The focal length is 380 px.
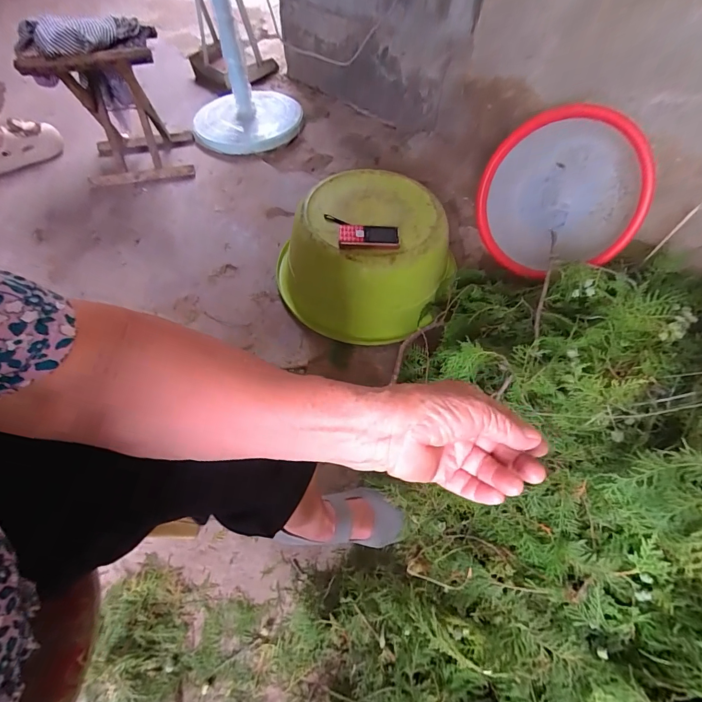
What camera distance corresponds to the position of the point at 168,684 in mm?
526

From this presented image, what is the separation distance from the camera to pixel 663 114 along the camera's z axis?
2.676ft

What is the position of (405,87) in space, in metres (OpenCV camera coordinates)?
(0.168, -0.809, 1.152)

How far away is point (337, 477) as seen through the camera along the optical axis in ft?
2.251

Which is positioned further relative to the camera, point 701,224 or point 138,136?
point 138,136

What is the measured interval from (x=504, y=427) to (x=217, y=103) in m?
1.488

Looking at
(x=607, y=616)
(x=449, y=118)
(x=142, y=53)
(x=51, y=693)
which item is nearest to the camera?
(x=51, y=693)

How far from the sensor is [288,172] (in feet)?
3.854

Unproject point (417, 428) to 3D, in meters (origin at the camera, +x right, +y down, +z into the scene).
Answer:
(0.042, 0.049, 0.238)

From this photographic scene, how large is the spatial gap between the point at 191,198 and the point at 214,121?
30.5 cm

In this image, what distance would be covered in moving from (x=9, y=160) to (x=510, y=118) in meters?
1.481

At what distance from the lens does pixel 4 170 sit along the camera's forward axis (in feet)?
3.742

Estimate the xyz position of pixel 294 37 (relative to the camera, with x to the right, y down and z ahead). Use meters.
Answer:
(-0.203, -1.125, 1.348)

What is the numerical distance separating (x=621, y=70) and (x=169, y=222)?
1.155 meters

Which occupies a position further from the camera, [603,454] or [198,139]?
[198,139]

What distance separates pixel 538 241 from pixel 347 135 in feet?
2.447

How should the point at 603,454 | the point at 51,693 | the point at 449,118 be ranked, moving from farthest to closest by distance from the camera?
the point at 449,118 → the point at 603,454 → the point at 51,693

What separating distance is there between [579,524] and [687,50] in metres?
0.933

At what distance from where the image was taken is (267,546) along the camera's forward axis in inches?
24.72

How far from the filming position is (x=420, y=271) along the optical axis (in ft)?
2.346

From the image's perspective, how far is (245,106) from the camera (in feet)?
3.961

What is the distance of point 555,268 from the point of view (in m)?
0.718

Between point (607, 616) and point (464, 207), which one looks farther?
point (464, 207)
